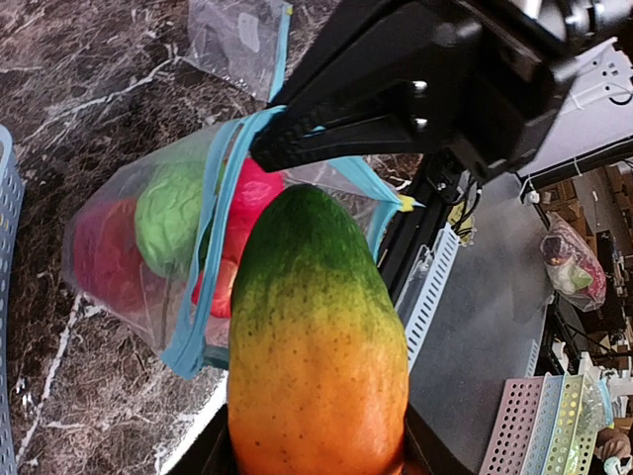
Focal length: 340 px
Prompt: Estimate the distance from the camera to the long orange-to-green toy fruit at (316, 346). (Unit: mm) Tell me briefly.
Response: Estimated at 70 millimetres.

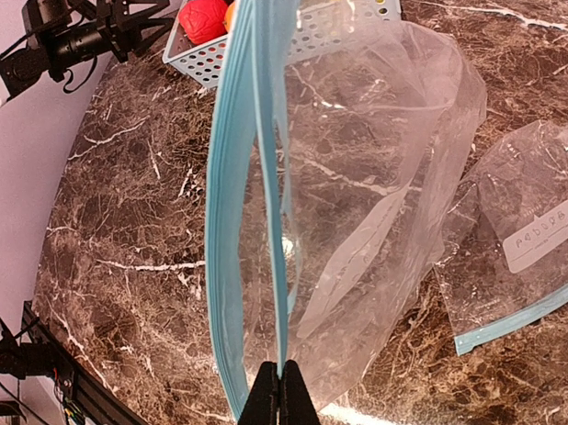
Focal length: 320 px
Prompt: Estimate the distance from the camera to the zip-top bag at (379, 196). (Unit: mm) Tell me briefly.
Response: Estimated at 261 millimetres.

